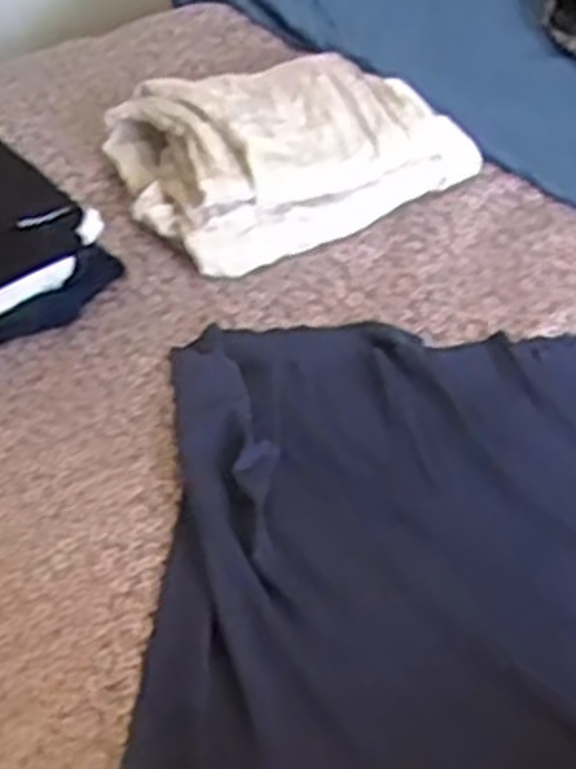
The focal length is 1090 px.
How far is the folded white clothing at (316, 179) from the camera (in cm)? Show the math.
Endpoints: (131, 217), (430, 105)
Physical size ~ 27.8 cm
Size in pixels = sqrt((430 - 131)**2 + (217 - 105)**2) = 319 px
Depth = focal length * physical size / size in pixels = 1090 * 27.8 / 319 = 95.0 cm
